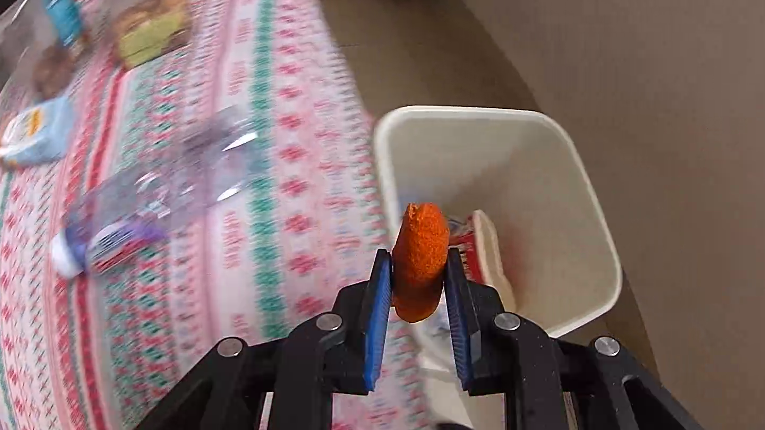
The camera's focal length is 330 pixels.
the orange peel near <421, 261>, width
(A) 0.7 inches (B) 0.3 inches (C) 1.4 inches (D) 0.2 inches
(A)
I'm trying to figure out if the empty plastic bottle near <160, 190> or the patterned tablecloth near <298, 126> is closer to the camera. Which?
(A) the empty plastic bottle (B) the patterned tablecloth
(A)
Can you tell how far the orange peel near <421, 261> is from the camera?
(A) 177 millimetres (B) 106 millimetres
(B)
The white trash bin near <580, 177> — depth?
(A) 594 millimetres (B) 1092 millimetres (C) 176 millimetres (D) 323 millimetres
(D)
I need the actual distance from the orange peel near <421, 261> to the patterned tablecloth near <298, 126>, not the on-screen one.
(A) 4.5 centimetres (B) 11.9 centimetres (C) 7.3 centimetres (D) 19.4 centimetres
(D)
